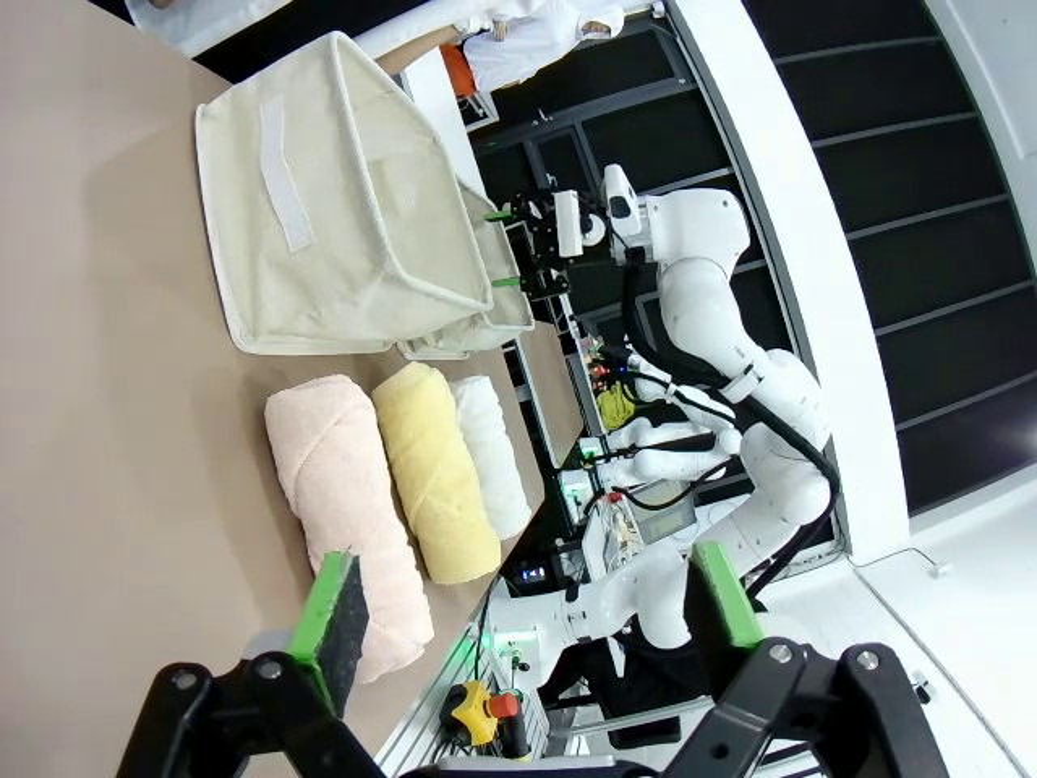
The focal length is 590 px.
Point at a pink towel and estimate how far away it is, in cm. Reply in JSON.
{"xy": [349, 487], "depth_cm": 37.6}
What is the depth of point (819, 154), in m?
3.545
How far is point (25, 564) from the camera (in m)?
0.186
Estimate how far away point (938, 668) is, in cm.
223.7
